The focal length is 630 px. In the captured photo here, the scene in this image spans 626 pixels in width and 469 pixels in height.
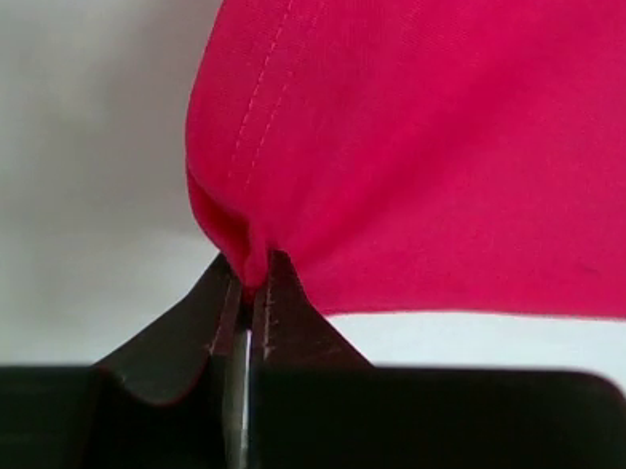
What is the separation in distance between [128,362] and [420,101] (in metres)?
0.139

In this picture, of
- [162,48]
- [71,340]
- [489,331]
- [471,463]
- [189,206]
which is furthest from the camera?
[489,331]

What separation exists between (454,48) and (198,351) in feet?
0.443

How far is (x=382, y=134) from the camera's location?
0.196 meters

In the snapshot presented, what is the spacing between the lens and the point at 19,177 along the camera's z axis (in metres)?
0.178

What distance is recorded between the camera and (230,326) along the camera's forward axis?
0.096 meters

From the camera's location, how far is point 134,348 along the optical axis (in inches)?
3.42

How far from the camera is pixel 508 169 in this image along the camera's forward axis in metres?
0.220

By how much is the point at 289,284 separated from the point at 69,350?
0.139 m

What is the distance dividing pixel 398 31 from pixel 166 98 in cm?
6.8

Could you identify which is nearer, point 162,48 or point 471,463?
point 471,463

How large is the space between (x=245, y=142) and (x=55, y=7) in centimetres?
6.2

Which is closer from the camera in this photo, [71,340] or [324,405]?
[324,405]

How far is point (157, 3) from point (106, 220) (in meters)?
0.071

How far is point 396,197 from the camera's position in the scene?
21.3 centimetres

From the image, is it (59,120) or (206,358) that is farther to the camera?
(59,120)

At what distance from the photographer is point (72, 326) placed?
0.217 metres

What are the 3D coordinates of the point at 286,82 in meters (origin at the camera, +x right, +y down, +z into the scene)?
(-0.008, -0.043, 0.176)

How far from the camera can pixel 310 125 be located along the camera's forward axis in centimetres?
18.5

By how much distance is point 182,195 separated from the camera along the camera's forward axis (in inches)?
7.64

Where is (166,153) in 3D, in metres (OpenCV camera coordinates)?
(-0.044, -0.024, 0.184)

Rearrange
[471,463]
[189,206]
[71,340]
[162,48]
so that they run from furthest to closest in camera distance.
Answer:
1. [71,340]
2. [189,206]
3. [162,48]
4. [471,463]

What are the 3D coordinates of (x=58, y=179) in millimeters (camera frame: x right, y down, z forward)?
(-75, -16, 181)
